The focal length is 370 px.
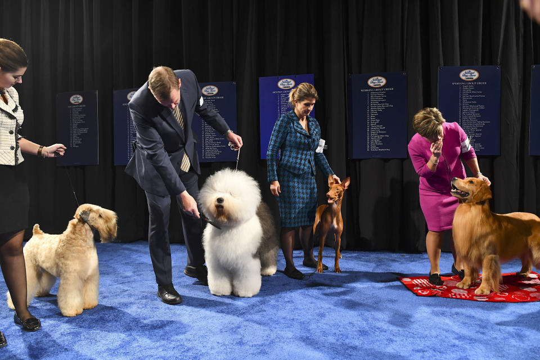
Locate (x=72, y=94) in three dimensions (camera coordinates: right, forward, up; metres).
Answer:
(-2.78, 5.18, 1.20)

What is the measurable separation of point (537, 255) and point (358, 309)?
1.40 meters

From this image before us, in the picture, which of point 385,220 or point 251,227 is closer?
point 251,227

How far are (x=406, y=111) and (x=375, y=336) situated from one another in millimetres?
2912

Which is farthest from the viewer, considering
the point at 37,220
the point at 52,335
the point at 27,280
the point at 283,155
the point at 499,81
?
the point at 37,220

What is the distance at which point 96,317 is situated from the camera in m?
2.39

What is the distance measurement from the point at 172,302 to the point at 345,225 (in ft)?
7.92

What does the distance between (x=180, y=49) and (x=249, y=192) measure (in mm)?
3111

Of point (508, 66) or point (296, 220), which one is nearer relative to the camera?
point (296, 220)

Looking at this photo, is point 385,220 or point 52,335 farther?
point 385,220

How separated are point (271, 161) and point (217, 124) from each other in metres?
0.61

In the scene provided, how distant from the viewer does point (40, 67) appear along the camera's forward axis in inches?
212

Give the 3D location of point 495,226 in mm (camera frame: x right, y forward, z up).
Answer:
(1618, 2641, -336)

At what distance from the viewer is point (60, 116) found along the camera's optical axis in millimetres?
5254

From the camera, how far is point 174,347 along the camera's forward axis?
194 cm

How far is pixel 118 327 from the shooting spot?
2219mm

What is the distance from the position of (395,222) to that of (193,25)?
353 cm

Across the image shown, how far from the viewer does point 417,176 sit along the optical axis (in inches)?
166

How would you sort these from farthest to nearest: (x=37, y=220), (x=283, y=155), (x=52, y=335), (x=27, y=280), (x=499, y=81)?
(x=37, y=220) → (x=499, y=81) → (x=283, y=155) → (x=27, y=280) → (x=52, y=335)

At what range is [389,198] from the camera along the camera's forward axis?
14.1 ft

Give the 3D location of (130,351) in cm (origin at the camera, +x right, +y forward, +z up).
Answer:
(-72, 190, -88)

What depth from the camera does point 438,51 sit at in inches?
163

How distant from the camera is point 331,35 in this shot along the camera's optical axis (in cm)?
435
